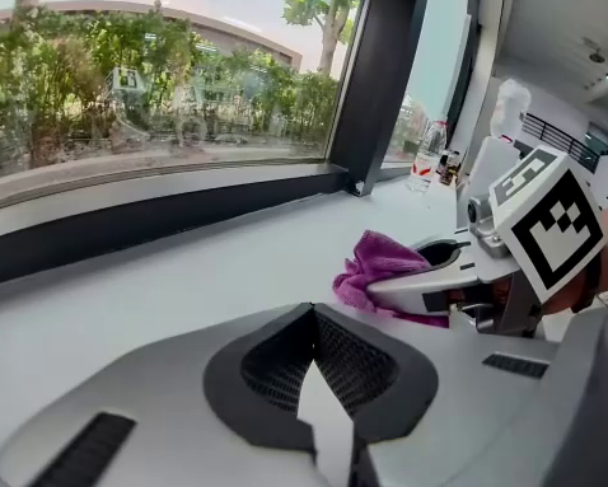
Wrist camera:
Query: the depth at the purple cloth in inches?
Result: 6.4 inches
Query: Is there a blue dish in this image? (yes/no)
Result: no
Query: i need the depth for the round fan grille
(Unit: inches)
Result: can't see any round fan grille
